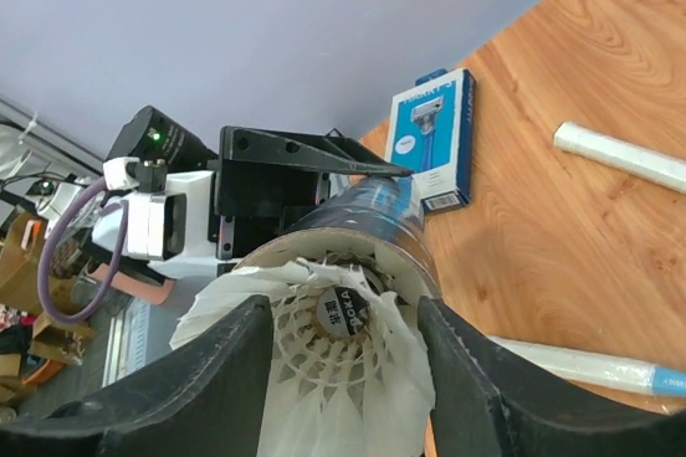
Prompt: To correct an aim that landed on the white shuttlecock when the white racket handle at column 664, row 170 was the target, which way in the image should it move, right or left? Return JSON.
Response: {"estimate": "right"}

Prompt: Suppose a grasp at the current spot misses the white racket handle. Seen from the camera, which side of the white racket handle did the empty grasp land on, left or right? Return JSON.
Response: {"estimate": "left"}

